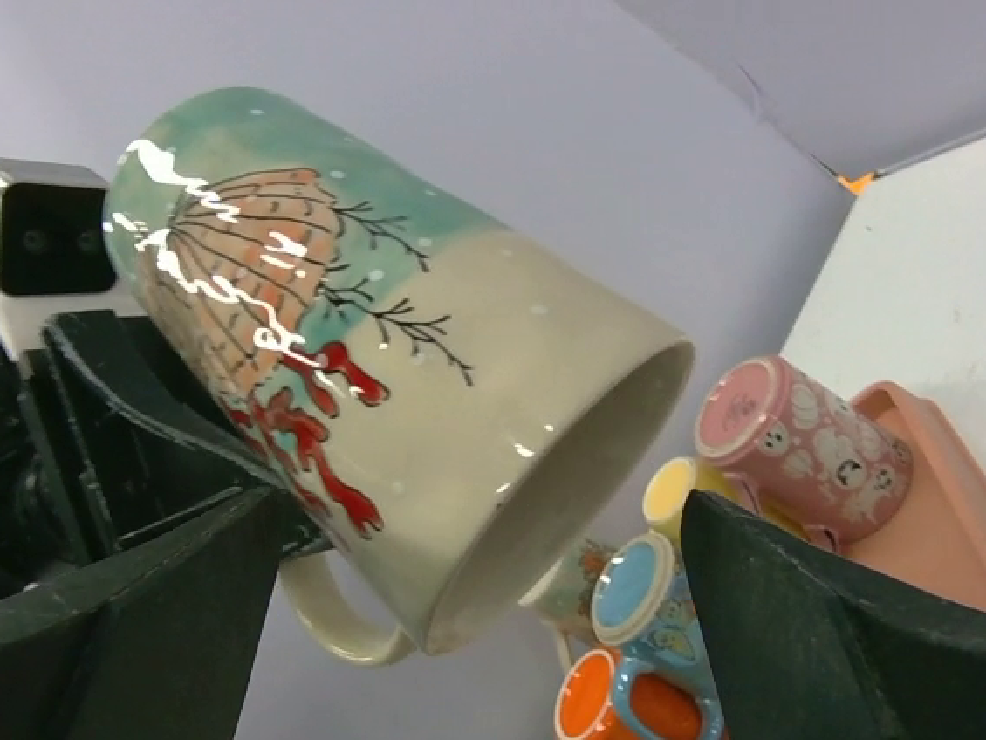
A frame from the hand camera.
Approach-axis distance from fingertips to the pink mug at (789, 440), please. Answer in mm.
About 179 millimetres
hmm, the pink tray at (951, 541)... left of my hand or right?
Right
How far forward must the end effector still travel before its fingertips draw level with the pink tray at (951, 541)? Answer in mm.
About 120 millimetres
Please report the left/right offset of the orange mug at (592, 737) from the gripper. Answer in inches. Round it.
Right 3 inches
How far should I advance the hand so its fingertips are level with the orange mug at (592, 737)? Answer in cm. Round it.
About 5 centimetres
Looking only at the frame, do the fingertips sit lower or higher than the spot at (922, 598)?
Higher
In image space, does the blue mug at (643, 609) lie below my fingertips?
Yes
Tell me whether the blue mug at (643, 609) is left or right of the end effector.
Right
